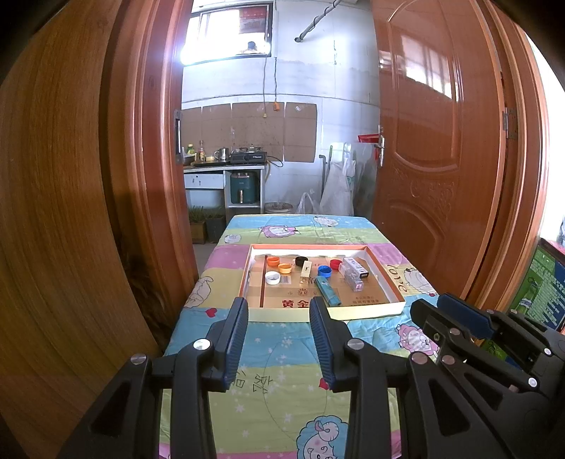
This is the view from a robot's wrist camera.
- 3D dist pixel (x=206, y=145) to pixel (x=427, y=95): 82.5 inches
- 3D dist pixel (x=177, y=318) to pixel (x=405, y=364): 14.8 inches
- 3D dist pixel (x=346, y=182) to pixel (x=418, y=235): 33.7 inches
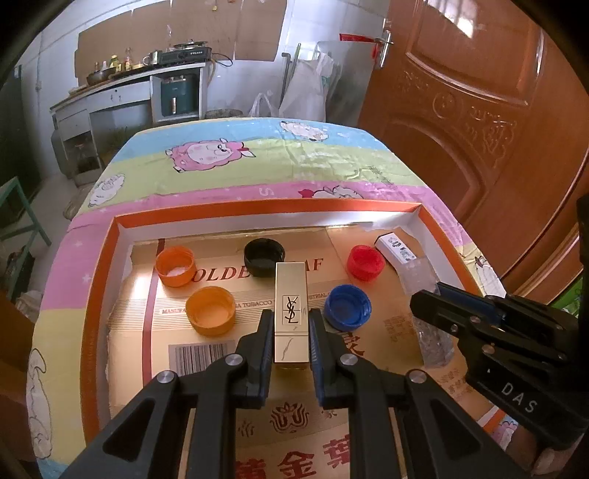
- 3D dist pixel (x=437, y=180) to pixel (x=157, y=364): 28.9 inches
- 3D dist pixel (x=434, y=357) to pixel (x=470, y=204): 21.2 inches
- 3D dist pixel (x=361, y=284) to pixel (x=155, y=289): 6.1 inches
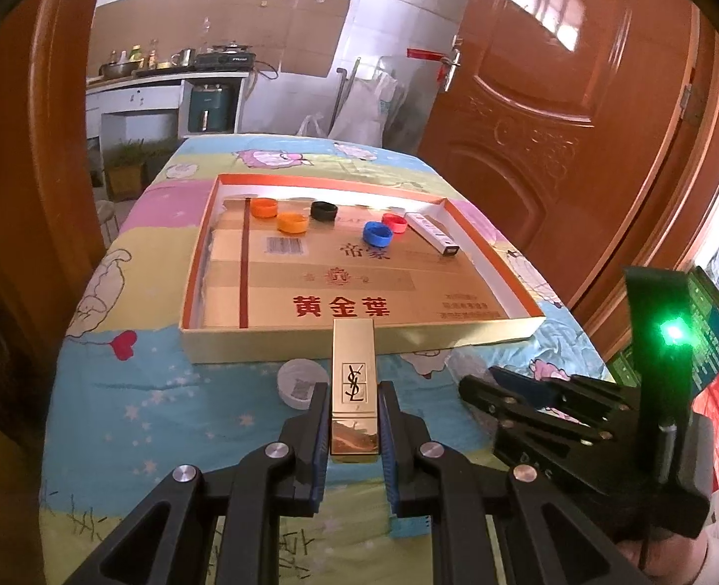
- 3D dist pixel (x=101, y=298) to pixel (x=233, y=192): 7.6 inches
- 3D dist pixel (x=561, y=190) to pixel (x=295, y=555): 30.6 inches
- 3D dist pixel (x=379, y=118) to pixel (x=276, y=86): 32.8 inches
